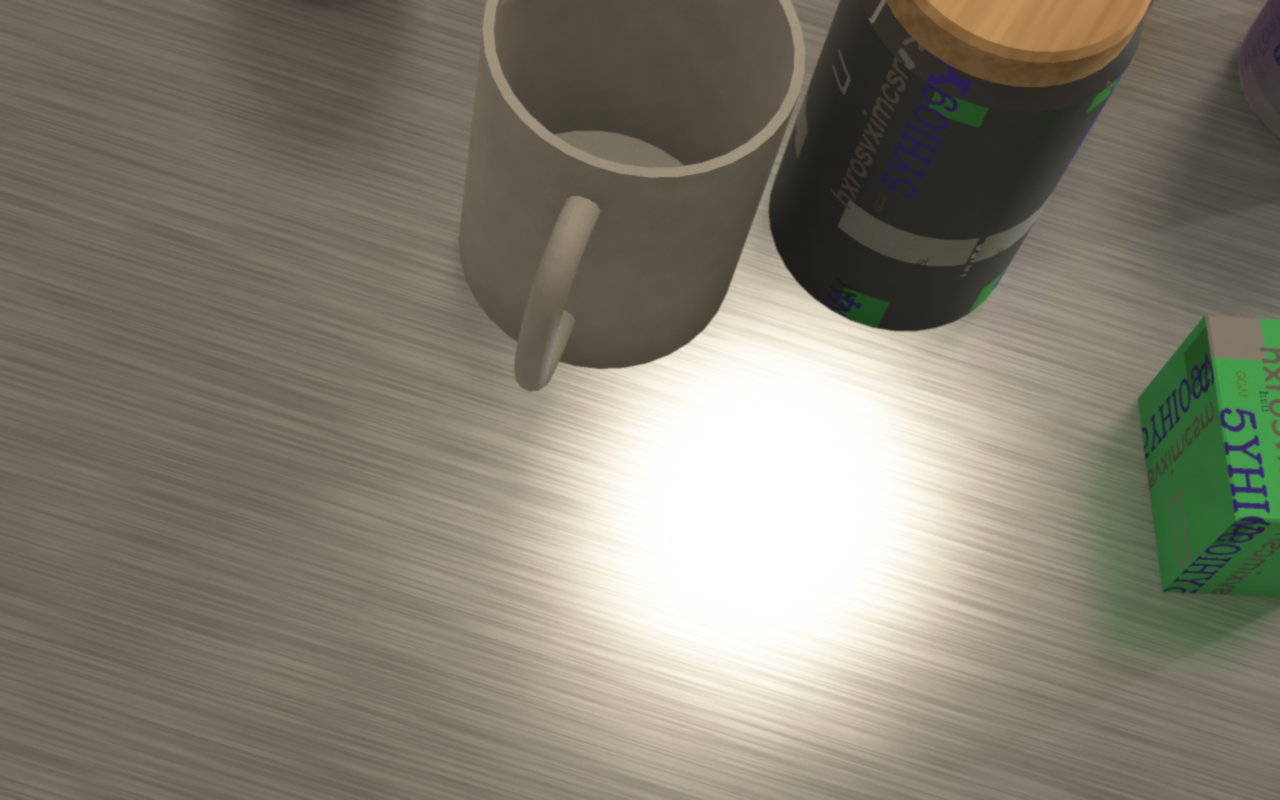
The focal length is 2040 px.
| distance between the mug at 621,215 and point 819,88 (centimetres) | 8.1 |
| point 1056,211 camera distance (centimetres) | 68.9 |
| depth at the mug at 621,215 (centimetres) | 55.7 |
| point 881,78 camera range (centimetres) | 55.6 |
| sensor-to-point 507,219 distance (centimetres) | 58.6 |
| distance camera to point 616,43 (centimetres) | 63.0 |
